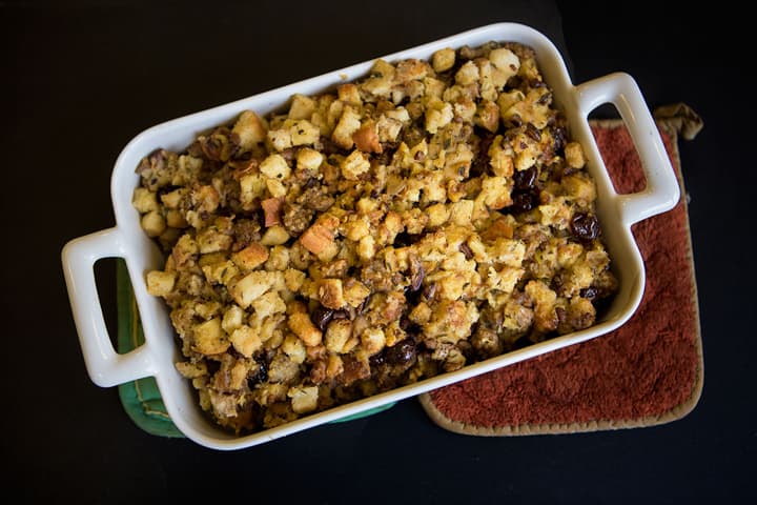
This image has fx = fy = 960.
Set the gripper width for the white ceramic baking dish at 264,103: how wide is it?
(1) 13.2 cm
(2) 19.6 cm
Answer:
(2) 19.6 cm
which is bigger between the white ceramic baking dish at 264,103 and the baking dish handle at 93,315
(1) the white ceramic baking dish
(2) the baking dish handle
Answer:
(1) the white ceramic baking dish
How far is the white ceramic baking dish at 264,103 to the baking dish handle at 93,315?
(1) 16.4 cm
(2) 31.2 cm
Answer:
(1) 16.4 cm
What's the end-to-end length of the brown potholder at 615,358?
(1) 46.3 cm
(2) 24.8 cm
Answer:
(2) 24.8 cm
